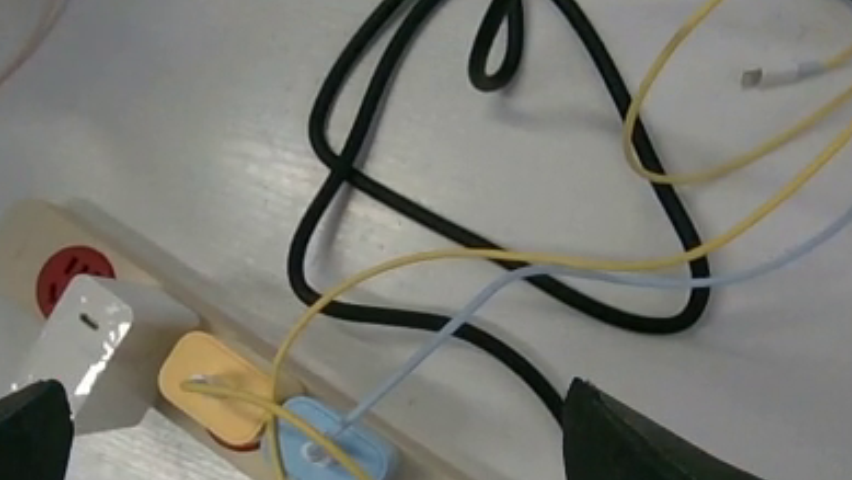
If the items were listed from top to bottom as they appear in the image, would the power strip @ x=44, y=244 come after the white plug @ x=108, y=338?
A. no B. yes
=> A. no
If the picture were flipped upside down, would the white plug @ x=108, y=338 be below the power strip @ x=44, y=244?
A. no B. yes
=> A. no
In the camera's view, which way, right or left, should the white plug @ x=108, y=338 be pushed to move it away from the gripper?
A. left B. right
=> A. left
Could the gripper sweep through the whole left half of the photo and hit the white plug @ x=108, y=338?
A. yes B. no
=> A. yes
